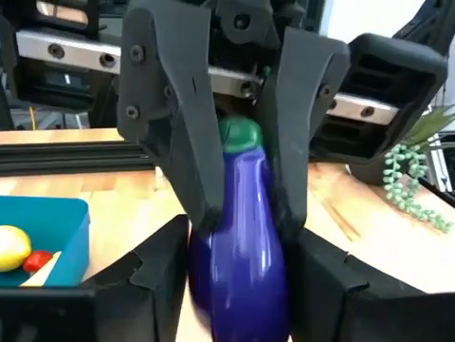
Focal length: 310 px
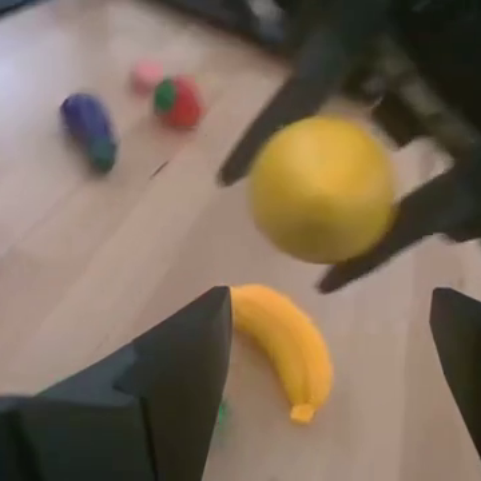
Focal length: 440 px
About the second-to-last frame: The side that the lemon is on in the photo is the left.
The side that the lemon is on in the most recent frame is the right.
